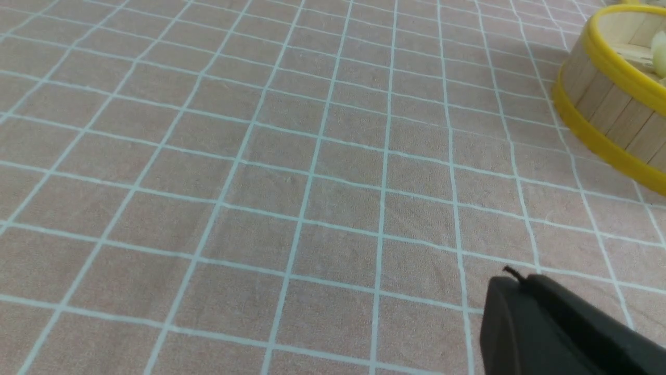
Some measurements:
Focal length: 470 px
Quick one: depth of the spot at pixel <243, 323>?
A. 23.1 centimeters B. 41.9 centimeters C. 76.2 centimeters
A. 23.1 centimeters
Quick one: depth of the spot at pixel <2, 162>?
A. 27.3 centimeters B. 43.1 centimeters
A. 27.3 centimeters
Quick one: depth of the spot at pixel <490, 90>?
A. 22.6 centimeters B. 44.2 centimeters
B. 44.2 centimeters
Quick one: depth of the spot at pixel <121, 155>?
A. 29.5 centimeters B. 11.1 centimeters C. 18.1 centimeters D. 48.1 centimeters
A. 29.5 centimeters
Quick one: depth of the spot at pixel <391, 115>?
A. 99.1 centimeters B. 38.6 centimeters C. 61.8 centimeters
B. 38.6 centimeters
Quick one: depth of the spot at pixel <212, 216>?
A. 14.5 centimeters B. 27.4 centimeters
B. 27.4 centimeters
